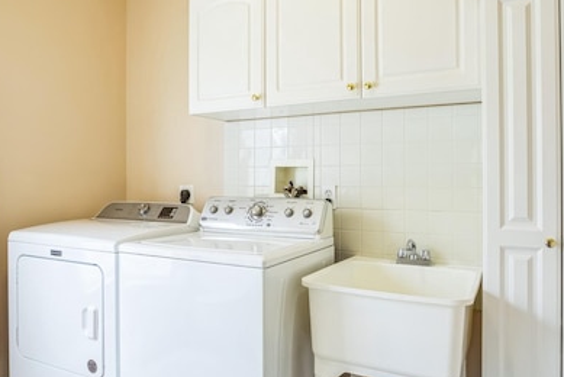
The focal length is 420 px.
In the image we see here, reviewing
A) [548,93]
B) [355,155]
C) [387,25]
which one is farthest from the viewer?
[355,155]

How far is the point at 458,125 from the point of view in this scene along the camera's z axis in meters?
1.87

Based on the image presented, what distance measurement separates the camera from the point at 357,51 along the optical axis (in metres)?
1.75

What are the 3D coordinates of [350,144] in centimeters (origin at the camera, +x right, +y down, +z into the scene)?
(35, -23, 212)

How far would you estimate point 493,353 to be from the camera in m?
1.43

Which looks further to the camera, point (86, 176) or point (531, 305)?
point (86, 176)

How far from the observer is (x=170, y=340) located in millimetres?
1585

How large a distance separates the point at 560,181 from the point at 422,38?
0.72 metres

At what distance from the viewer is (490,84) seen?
1440 millimetres

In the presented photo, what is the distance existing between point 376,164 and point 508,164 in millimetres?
708

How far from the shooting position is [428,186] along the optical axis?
1.94 meters

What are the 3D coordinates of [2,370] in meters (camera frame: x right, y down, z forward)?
(-1.48, 0.97, 2.20)

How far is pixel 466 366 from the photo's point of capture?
6.01ft

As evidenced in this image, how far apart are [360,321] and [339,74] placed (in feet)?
3.33

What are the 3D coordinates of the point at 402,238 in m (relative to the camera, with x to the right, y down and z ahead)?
(0.58, 0.24, 1.99)

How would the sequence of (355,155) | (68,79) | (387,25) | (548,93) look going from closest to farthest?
(548,93)
(387,25)
(355,155)
(68,79)

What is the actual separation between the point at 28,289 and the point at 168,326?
886 millimetres

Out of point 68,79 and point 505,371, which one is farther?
point 68,79

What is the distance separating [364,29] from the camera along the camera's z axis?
5.69 ft

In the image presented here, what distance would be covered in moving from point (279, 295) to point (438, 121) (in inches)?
43.1

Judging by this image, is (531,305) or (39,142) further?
(39,142)

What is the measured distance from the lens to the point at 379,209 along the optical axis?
205cm

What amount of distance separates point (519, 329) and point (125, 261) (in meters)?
1.49
